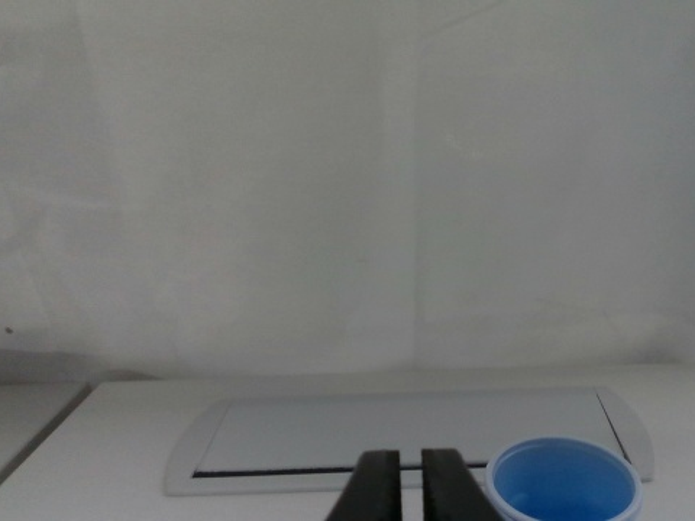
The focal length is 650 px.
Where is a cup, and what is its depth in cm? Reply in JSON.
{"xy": [559, 478], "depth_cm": 33.0}
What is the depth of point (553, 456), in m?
0.33
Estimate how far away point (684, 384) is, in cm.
55.3
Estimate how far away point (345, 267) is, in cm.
54.1
